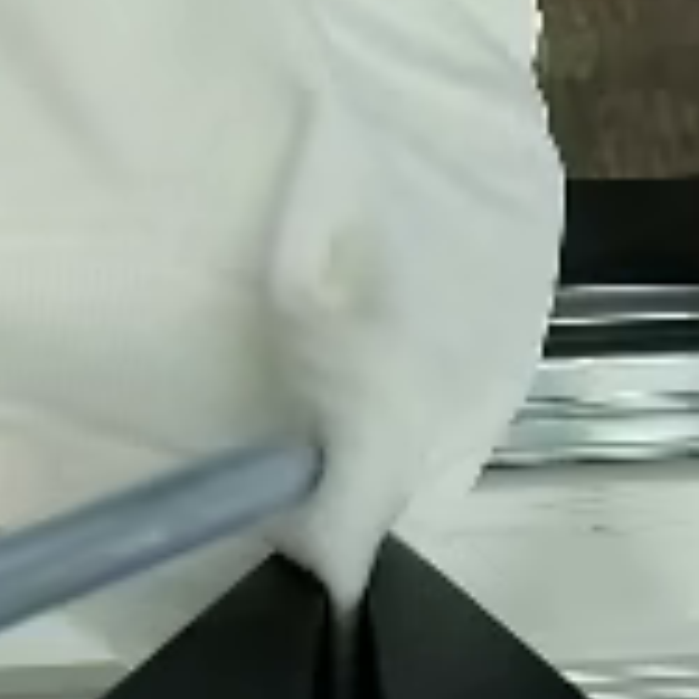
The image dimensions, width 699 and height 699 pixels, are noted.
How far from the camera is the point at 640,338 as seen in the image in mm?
437

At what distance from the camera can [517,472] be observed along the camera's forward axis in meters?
0.450

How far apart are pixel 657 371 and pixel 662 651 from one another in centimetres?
11.1

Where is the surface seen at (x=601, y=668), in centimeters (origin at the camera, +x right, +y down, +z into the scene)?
(9.4, 11.9, 47.4)

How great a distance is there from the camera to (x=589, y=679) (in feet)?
1.553

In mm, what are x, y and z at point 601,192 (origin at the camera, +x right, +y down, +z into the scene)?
(82, -51, 419)

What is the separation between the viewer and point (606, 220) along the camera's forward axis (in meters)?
0.422

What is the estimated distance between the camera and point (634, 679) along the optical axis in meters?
0.472

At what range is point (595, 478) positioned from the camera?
452 millimetres

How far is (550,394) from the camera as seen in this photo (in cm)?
44.2

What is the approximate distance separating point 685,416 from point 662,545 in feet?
0.164

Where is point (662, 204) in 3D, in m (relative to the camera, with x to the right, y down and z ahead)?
(0.102, -0.047, 0.422)

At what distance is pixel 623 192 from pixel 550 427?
0.277ft

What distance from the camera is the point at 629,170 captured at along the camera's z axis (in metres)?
0.416

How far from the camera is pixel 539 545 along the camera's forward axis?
1.506ft
